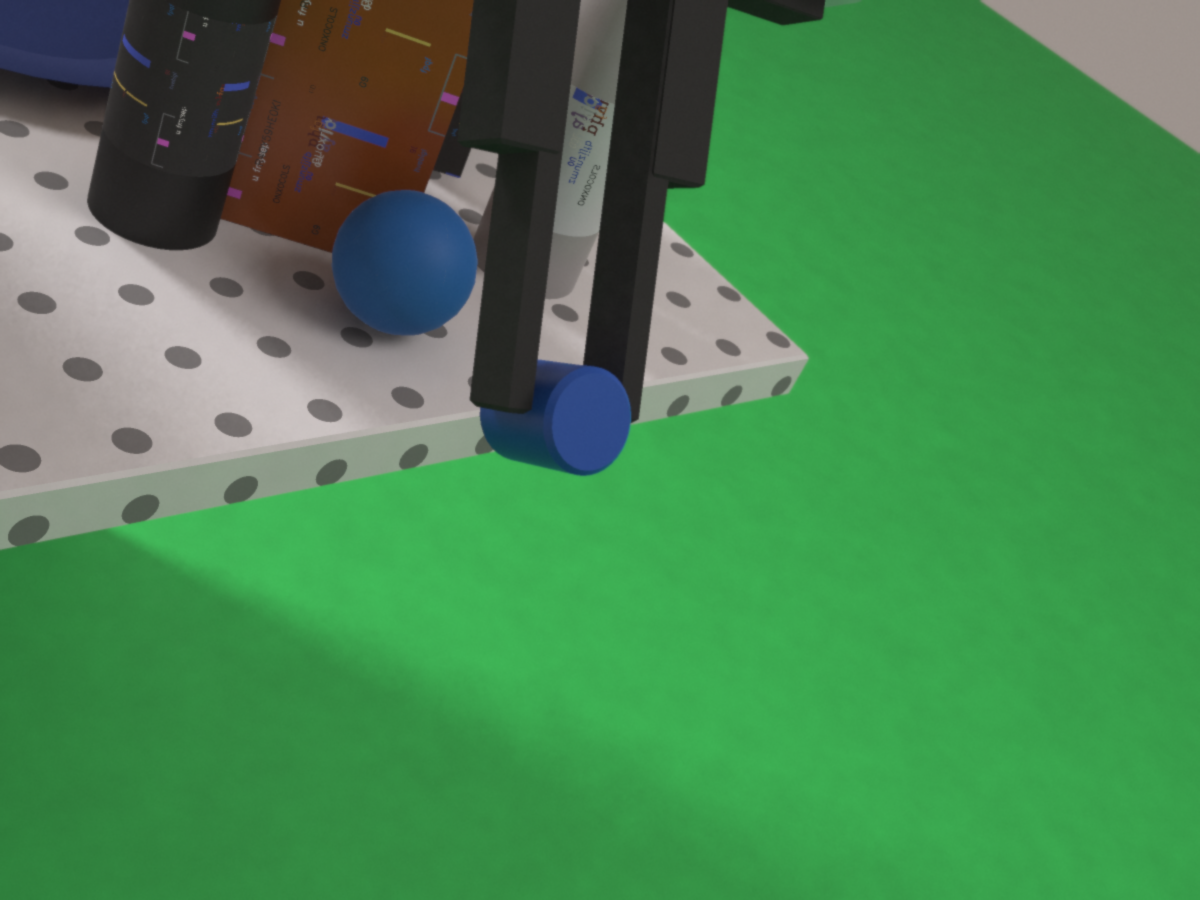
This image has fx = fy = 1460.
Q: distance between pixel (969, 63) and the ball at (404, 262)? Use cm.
425
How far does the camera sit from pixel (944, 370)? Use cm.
277
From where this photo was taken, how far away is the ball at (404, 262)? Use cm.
64
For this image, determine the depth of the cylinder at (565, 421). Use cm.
33
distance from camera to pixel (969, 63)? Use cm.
455
